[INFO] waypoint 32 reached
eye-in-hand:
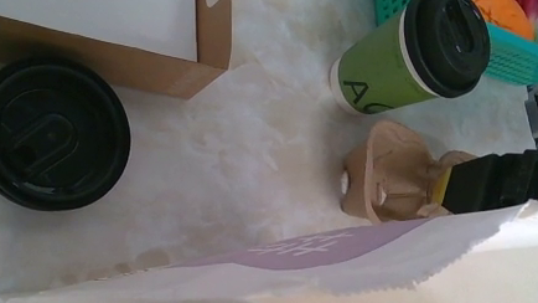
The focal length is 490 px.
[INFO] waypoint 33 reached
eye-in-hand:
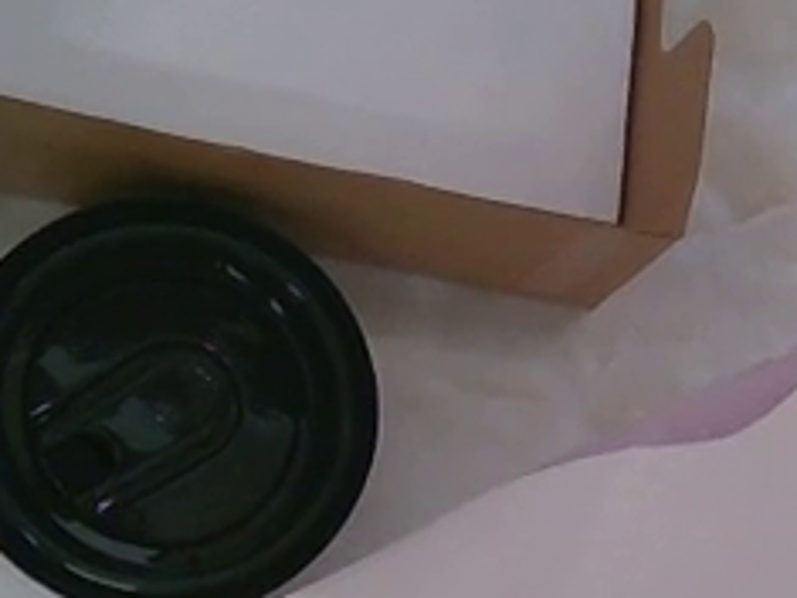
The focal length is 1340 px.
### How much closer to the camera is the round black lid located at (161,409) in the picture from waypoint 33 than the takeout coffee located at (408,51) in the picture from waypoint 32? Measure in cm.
7 cm

